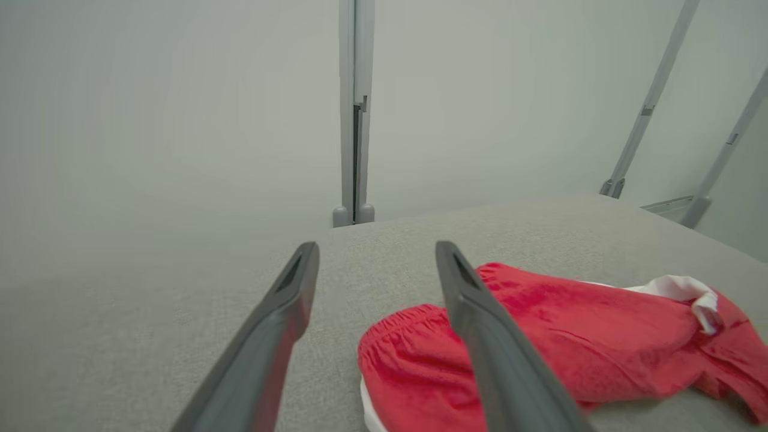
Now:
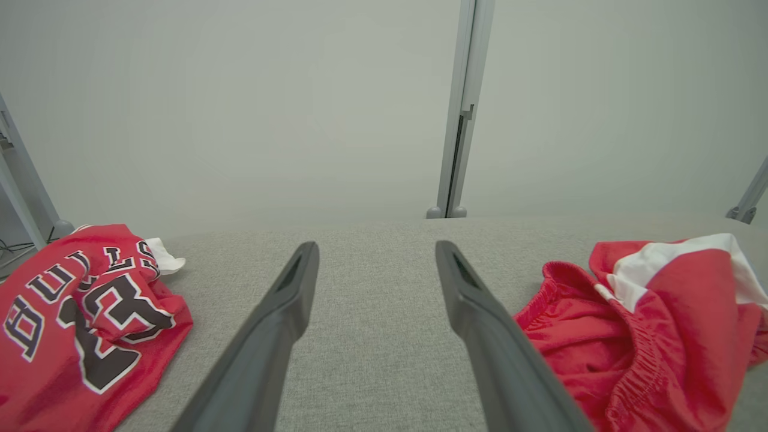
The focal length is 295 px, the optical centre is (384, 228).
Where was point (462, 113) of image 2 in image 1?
[356, 104]
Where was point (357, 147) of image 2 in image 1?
[239, 147]
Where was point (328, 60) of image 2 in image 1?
[184, 45]
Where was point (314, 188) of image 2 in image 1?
[191, 200]
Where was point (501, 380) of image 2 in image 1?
on the gripper
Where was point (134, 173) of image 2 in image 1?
out of view
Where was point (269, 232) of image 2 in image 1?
[107, 276]
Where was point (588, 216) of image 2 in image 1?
[483, 209]
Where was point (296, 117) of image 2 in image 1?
[151, 115]
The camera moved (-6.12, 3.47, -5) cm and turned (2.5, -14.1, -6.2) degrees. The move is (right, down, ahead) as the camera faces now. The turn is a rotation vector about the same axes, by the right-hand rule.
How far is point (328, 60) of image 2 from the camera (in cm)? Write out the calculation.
Match in image 1: (184, 45)
Lens distortion: too large to triangulate
Depth ≈ 62.2 cm
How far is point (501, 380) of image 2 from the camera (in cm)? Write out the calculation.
Match in image 1: it moves with the camera, so can't triangulate
Depth ≈ 6.2 cm
